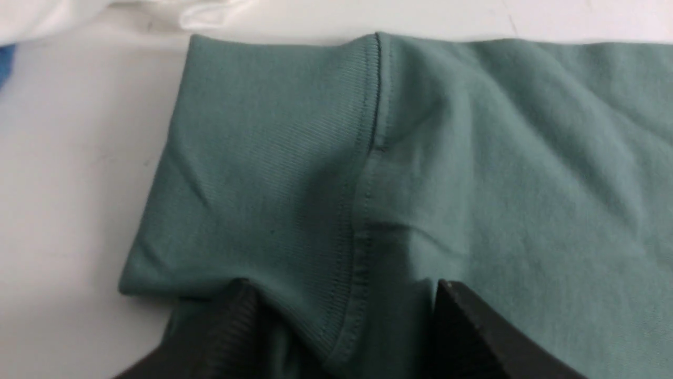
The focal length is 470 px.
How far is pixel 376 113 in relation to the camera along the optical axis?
14.3cm

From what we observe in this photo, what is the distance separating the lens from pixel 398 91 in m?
0.148

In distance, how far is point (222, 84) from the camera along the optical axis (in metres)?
0.142

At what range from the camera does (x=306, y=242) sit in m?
0.127

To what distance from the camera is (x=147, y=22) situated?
148 millimetres

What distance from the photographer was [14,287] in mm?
120

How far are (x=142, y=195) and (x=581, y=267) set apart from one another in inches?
5.03

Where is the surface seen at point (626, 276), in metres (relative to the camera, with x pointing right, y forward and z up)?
(0.086, 0.142, -0.024)

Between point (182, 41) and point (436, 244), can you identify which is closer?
point (436, 244)

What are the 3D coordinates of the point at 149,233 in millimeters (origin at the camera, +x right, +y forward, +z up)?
(-49, 123, -10)

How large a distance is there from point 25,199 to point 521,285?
0.450 feet

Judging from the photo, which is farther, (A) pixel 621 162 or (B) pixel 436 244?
(A) pixel 621 162

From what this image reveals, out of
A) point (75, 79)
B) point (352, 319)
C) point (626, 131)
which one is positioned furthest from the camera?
point (626, 131)

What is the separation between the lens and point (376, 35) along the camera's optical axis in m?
0.156

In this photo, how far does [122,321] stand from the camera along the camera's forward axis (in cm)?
12.2

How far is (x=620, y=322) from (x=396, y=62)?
4.00 inches

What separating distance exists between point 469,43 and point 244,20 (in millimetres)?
77

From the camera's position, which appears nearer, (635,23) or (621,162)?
(621,162)

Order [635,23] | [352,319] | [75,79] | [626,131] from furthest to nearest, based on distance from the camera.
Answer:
[635,23] > [626,131] > [75,79] > [352,319]

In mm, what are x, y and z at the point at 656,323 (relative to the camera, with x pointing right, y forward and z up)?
(93, 139, -37)

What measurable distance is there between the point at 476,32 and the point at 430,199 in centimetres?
7.6

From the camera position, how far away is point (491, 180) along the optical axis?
14.4 centimetres

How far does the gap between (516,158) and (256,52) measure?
0.088 metres
